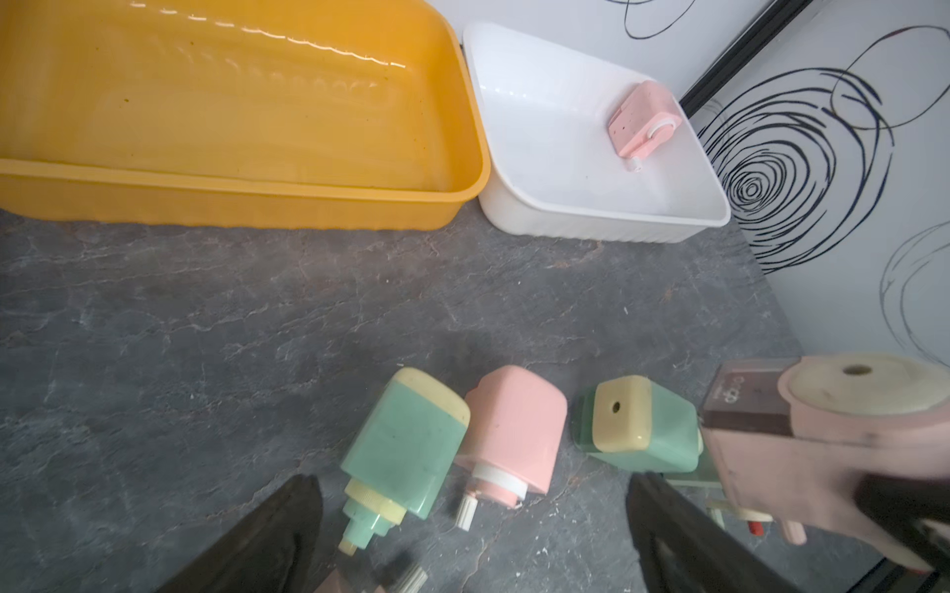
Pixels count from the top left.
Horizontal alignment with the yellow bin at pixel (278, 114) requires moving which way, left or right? left
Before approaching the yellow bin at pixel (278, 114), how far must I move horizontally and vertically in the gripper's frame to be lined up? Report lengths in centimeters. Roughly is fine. 18 centimeters left; 9 centimeters up
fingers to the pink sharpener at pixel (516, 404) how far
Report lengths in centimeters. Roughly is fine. 12 centimeters
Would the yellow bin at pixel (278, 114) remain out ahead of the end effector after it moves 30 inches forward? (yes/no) no
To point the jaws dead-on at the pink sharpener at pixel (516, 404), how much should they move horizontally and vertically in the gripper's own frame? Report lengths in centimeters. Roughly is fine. 3 centimeters right; 7 centimeters down
